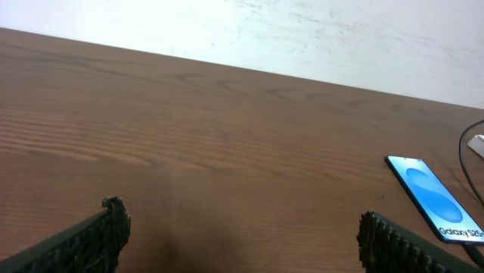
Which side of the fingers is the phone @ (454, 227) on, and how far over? Right: 11.2 in.
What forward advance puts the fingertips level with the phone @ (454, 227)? 6.7 in.
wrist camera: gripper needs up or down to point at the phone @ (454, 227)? Down.
